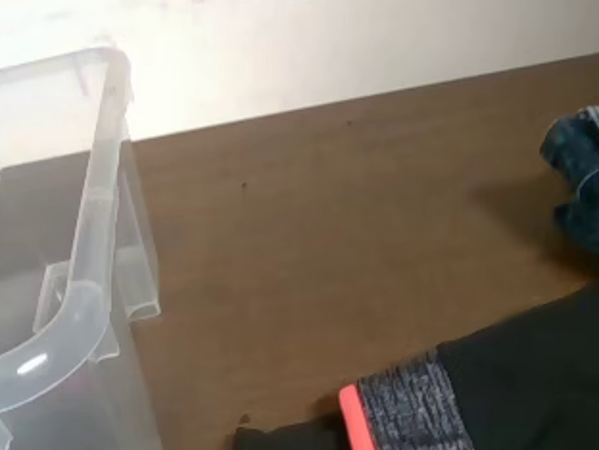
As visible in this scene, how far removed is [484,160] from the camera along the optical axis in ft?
1.57

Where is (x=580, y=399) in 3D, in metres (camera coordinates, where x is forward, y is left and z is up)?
(0.235, -0.105, -0.065)

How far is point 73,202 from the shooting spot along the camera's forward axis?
1.202ft

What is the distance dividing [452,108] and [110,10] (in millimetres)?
312

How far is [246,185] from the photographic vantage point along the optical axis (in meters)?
0.50

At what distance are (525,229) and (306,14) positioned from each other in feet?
0.95

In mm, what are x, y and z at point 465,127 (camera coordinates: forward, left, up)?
(533, -139, 81)

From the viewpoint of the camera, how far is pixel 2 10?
0.53 metres

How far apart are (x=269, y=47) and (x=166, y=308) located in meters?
0.30

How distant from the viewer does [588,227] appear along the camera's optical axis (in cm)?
34.3

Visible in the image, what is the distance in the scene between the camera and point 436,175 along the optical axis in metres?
0.47

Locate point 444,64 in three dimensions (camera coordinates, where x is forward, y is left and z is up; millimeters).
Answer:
(613, -139, 154)

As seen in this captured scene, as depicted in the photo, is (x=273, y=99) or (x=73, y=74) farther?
(x=273, y=99)

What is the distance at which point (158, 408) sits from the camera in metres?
0.31

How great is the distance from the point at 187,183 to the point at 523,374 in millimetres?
336

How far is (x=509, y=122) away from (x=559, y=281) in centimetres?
21.3

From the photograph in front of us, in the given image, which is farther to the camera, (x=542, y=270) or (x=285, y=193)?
(x=285, y=193)

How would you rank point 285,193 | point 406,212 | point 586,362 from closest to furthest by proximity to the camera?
point 586,362 → point 406,212 → point 285,193

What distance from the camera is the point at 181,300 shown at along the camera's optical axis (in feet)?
1.25

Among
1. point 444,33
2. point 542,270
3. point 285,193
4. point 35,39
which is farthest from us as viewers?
point 444,33

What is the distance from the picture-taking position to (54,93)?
33.2cm

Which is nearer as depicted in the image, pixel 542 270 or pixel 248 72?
pixel 542 270

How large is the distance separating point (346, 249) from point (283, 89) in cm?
24.9
